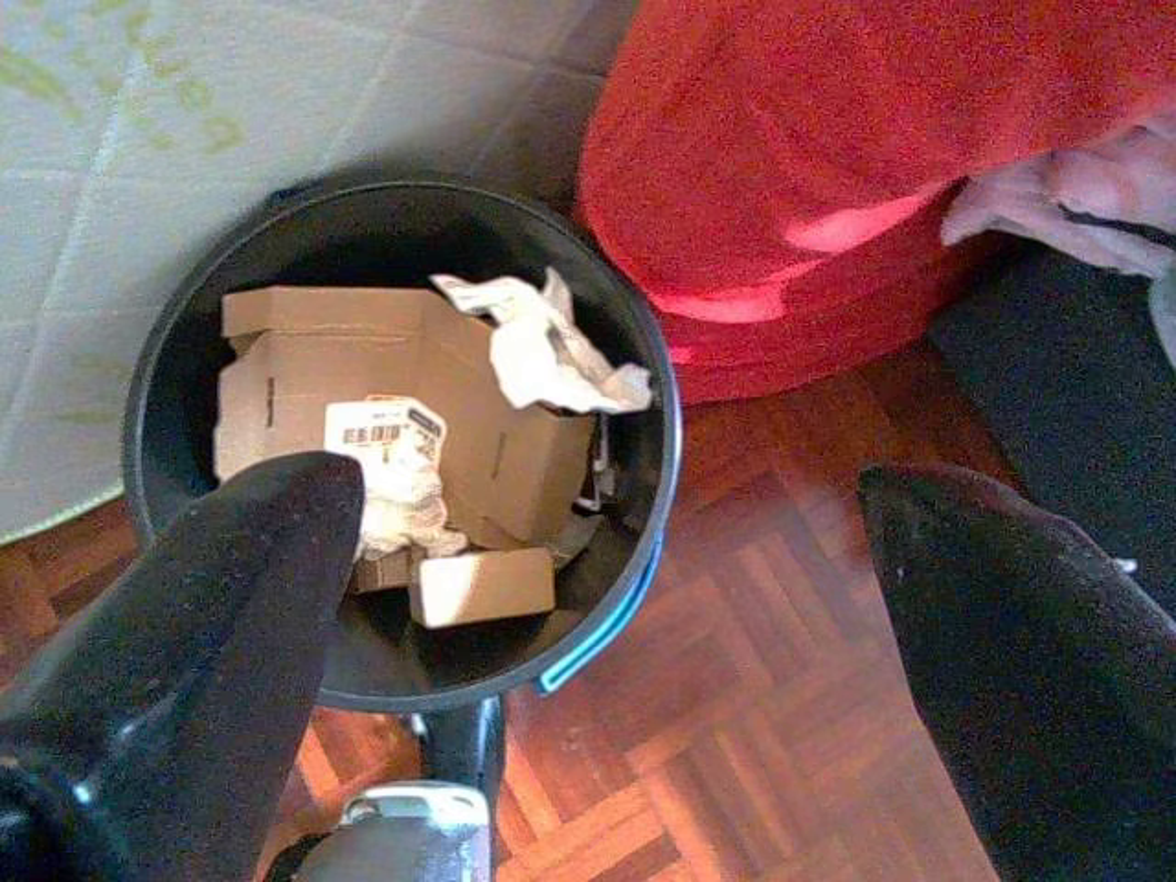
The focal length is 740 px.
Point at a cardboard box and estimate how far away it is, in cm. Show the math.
Position in the image: (463, 588)
Edge pixels: (410, 596), (553, 578)
Size in pixels = sqrt((553 - 410)^2 + (596 - 578)^2) = 144 px
Actual size ≈ 8.8 cm
Distance from the camera = focal length * actual size / size in pixels = 740 * 8.8 / 144 = 45.2 cm
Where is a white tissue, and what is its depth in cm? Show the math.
Position in the image: (544, 359)
Edge pixels: (499, 379), (572, 312)
Size in pixels = sqrt((572 - 499)^2 + (379 - 312)^2) = 99 px
Actual size ≈ 6.0 cm
Distance from the camera = focal length * actual size / size in pixels = 740 * 6.0 / 99 = 44.8 cm
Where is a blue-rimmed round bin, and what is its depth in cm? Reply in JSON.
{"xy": [377, 225], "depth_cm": 44.8}
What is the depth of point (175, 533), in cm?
7.1
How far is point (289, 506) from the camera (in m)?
0.080
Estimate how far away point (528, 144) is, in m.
0.520
